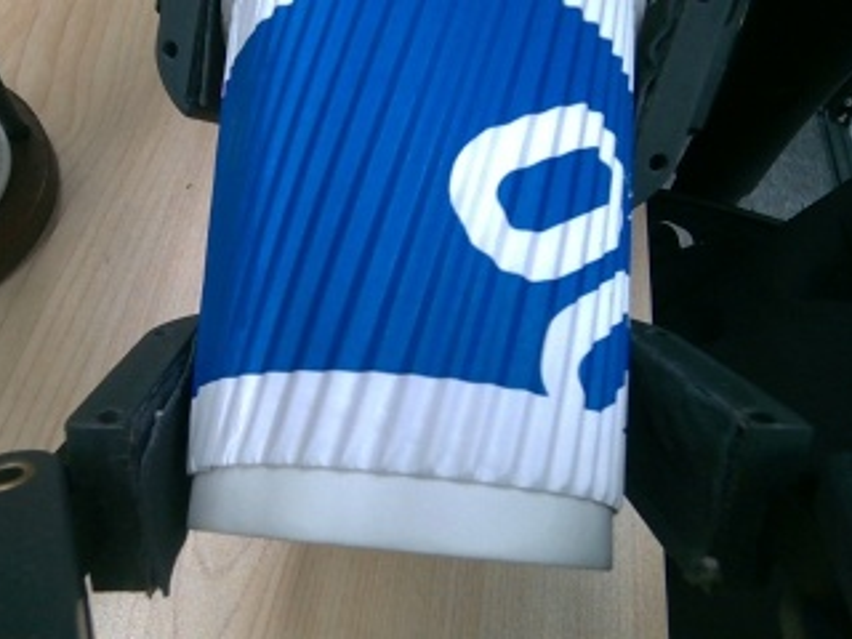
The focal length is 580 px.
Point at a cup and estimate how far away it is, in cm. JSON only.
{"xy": [408, 403], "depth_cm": 5.8}
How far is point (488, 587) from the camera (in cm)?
16.1
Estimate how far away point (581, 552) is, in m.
0.062
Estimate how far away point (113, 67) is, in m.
0.237
